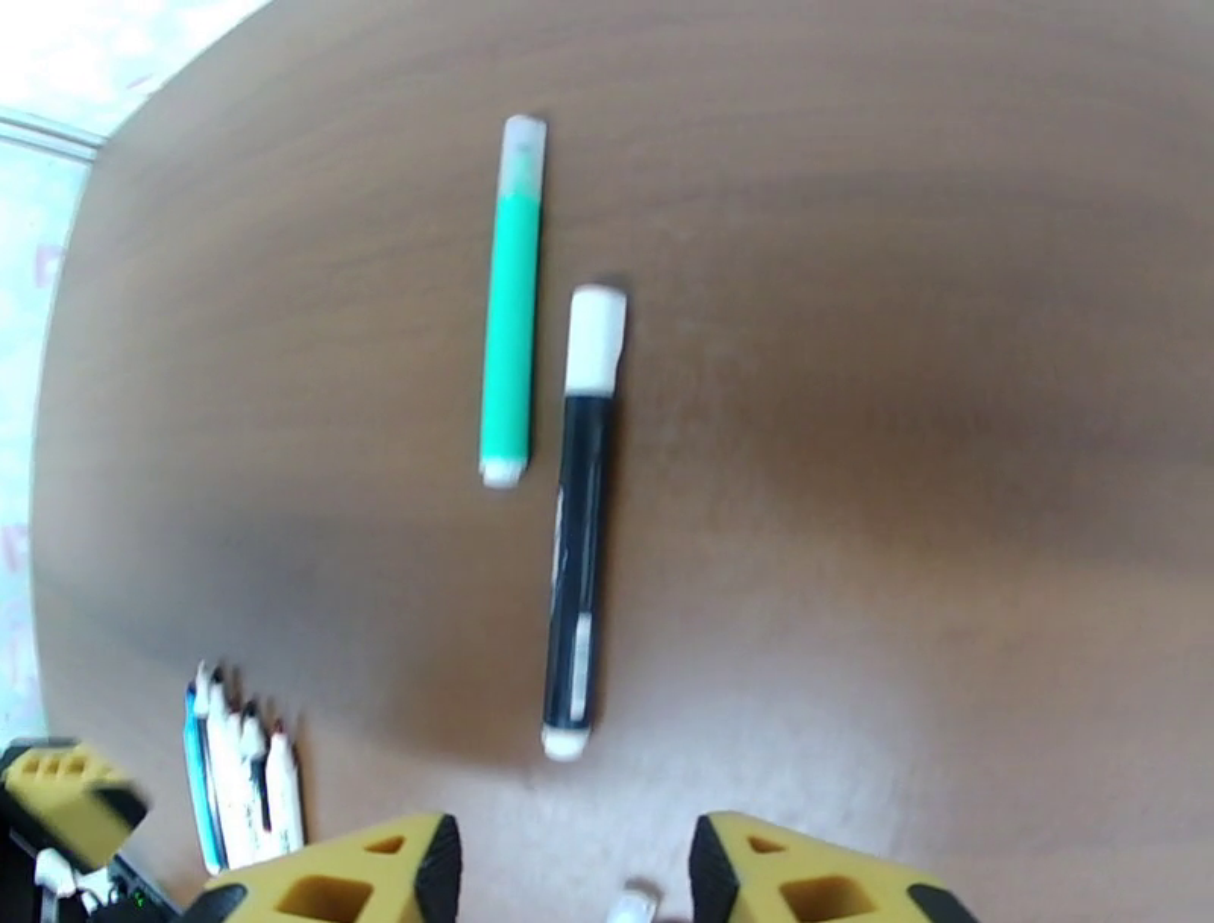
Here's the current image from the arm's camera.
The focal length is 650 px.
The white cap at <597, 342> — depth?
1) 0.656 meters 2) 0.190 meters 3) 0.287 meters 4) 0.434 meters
2
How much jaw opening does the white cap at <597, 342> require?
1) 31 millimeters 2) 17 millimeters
2
